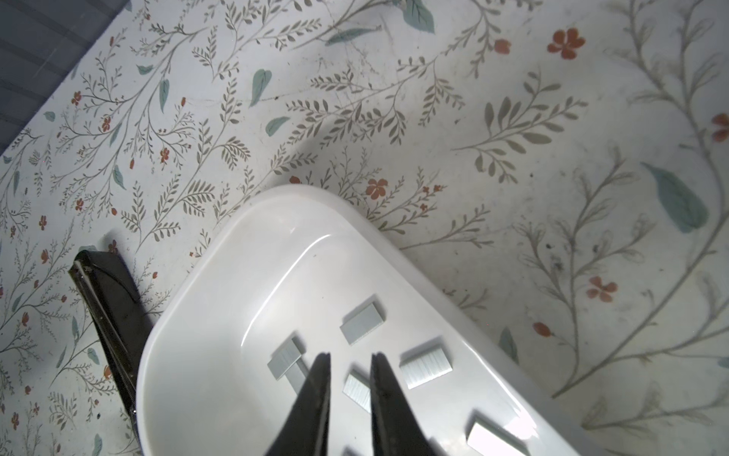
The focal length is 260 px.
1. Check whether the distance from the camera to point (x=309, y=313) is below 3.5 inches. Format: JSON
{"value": false}
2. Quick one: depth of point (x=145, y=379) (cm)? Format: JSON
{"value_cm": 14.0}
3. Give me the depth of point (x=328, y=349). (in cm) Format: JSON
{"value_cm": 16.9}
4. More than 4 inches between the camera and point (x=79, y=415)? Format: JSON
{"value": true}
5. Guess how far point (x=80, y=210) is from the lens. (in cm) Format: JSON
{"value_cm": 28.7}
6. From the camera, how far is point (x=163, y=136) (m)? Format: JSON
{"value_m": 0.250}
